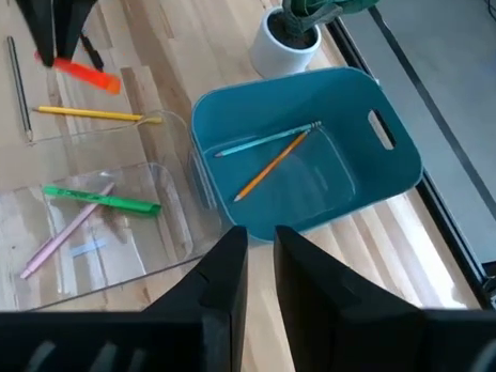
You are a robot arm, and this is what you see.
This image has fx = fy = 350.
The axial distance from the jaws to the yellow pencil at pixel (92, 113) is thirty-eight centimetres.
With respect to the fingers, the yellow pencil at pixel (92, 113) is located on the left.
